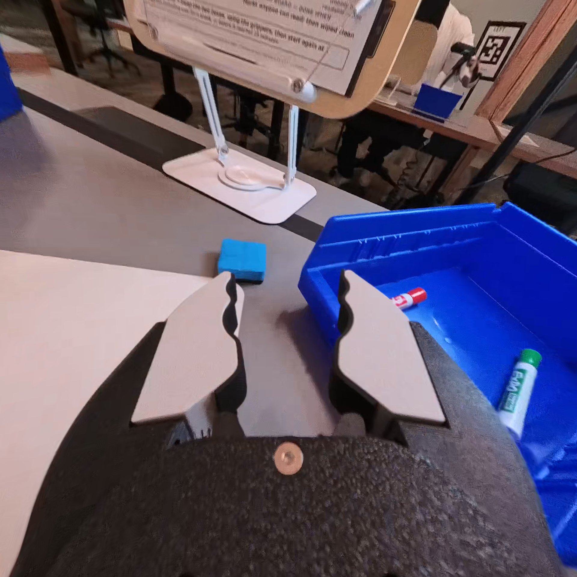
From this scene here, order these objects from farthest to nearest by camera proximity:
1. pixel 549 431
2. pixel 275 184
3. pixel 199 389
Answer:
1. pixel 275 184
2. pixel 549 431
3. pixel 199 389

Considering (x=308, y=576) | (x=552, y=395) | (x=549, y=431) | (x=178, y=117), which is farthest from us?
(x=178, y=117)

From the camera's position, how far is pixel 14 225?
256 mm

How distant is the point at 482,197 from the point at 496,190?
0.17 meters

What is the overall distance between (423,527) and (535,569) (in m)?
0.02

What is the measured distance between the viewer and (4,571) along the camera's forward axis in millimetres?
116

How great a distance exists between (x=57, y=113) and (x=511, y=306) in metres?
0.81

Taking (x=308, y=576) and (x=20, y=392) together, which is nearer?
(x=308, y=576)

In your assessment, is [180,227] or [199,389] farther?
[180,227]

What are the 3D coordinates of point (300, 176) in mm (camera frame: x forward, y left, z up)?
(479, -25, 221)

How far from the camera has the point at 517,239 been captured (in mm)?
304

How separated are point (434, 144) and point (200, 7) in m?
1.35

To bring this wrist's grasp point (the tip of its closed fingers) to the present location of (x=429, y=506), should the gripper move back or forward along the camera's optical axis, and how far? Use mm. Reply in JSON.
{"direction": "back", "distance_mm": 101}

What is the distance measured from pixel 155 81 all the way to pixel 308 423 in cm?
449.9

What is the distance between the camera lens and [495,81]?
176.2cm

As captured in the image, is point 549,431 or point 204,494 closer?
point 204,494

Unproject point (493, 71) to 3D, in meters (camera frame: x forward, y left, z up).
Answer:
(1.827, -1.550, 1.634)

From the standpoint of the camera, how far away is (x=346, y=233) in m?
0.21

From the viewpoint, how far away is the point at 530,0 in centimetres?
334.7

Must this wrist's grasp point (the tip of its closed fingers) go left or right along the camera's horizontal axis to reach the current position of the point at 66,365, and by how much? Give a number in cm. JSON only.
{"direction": "left", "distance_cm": 16.4}

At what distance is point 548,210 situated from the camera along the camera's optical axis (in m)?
1.37

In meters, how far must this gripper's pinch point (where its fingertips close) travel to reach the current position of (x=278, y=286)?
0.13

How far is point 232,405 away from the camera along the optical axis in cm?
7.3

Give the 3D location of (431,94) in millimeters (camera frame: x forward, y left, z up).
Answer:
(1254, -740, 1005)

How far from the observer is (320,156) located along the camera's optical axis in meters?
2.62

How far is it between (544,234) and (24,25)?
6170 mm

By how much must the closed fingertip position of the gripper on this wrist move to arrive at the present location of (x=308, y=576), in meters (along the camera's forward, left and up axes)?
(-0.108, -0.003, -0.052)
